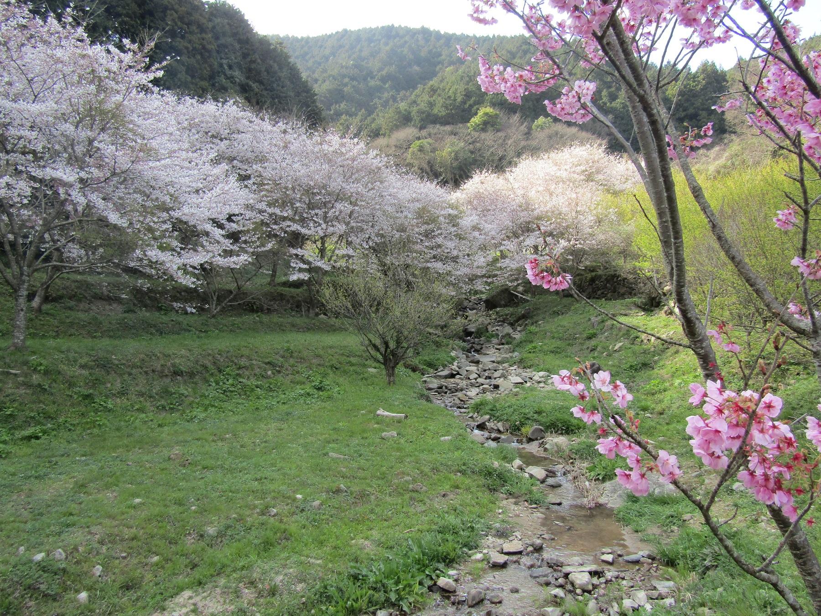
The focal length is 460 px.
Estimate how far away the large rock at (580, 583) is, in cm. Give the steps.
Endpoints: (568, 579), (591, 579)
Physical span: about 23.3 cm
Apparent span = 591 - 568 = 23 px
Depth = focal length * physical span / apparent span = 460 * 23.3 / 23 = 466.0 cm
